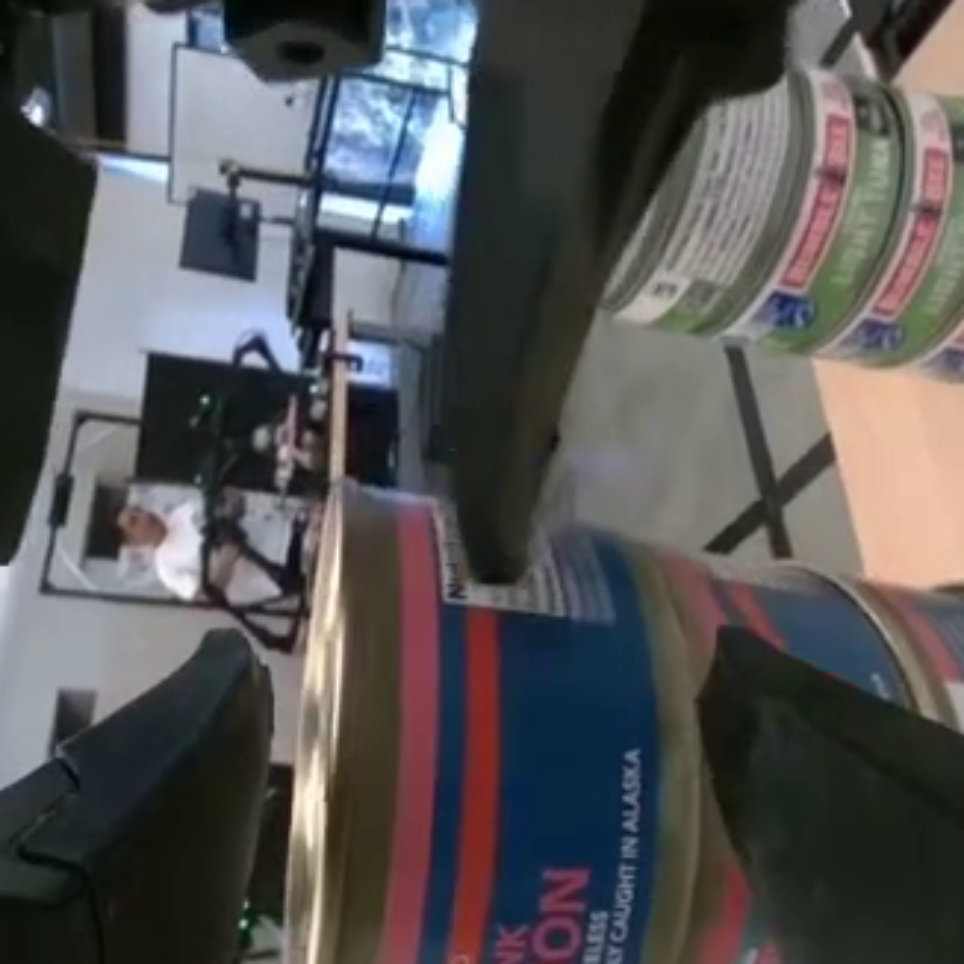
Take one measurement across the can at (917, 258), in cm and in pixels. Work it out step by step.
True size ≈ 7.9 cm
Endpoints: (887, 366), (963, 97)
Size in the image = √((963 - 887)² + (366 - 97)²) = 280 px
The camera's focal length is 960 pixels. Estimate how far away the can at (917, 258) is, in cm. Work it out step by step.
Distance = focal length × true size / size in the image = 960 × 7.9 / 280 = 27.1 cm
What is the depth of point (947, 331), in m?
0.28
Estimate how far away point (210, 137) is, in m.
4.58
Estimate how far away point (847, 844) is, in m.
0.08
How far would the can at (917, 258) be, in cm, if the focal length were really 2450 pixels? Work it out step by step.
Distance = focal length × true size / size in the image = 2450 × 7.9 / 280 = 69.1 cm
